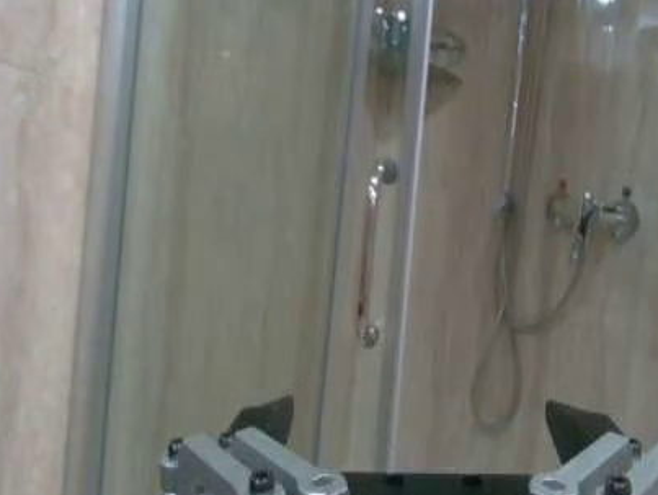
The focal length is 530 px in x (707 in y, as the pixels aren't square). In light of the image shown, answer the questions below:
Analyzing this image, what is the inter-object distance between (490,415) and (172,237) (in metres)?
0.938

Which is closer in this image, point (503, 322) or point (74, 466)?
point (74, 466)

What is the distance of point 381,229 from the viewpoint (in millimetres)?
566

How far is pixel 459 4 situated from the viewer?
141.1 cm

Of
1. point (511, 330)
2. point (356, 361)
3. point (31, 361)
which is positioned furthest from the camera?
point (511, 330)

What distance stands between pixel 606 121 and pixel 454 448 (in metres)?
0.739

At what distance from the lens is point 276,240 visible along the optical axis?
0.640m

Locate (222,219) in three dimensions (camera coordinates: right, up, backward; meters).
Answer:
(-0.127, 0.027, -0.683)

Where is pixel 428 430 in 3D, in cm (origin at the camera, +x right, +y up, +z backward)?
(28.1, -37.4, -142.6)

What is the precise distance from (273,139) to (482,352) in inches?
35.37

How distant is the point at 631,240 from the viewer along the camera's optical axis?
116.5cm

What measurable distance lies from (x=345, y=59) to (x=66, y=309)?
1.515ft

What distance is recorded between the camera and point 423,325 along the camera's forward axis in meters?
1.424

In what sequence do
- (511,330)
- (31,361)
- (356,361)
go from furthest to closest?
(511,330), (31,361), (356,361)

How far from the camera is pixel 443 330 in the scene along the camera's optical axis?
4.620ft

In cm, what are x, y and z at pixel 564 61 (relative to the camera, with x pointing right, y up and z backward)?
(59.9, 35.5, -125.9)

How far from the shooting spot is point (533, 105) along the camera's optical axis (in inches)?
51.14

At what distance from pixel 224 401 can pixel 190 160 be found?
9.28 inches

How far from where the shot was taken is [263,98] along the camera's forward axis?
0.656 metres

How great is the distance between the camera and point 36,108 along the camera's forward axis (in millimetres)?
700

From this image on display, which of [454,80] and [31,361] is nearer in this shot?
[31,361]

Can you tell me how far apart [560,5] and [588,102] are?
0.203m
